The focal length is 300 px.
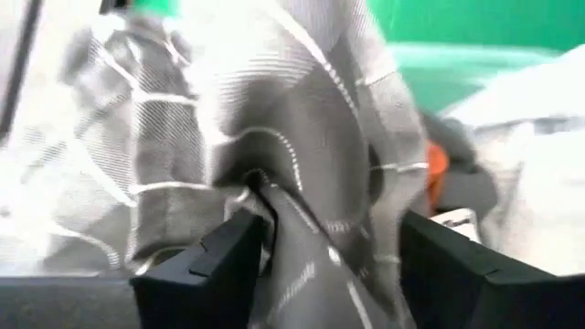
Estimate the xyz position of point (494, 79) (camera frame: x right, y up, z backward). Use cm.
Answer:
(17.1, 7.5, -25.1)

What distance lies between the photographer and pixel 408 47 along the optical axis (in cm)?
27.3

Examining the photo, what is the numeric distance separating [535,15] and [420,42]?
0.099 metres

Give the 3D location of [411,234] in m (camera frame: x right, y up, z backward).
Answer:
(0.033, -0.019, -0.084)

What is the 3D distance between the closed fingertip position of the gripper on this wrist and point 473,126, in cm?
18.0

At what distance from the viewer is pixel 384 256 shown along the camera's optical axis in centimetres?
9.3

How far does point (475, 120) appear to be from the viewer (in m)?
0.229

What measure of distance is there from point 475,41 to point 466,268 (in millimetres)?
275

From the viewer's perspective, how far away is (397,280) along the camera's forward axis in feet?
0.300

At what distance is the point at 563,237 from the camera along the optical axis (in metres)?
0.182

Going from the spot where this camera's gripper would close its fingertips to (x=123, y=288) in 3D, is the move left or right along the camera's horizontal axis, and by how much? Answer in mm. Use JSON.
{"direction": "left", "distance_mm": 31}

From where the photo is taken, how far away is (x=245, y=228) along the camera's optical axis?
83 mm

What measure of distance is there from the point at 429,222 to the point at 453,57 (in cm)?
23.5

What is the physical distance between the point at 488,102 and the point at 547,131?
4.5 centimetres

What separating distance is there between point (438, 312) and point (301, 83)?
0.067m

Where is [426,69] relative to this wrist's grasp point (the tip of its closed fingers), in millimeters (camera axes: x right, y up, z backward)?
(108, 107, -156)

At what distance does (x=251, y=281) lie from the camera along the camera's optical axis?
88 millimetres

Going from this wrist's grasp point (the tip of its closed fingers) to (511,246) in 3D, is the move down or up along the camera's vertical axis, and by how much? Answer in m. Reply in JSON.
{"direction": "down", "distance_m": 0.033}

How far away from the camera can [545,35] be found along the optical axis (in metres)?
0.256

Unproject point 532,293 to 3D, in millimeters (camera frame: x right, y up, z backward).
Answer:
(38, -20, -47)

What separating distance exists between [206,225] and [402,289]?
7.3 centimetres

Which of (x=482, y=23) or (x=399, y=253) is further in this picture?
(x=482, y=23)

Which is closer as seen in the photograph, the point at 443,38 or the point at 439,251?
the point at 439,251

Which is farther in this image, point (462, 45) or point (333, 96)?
point (462, 45)

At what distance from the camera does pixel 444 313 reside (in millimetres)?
70
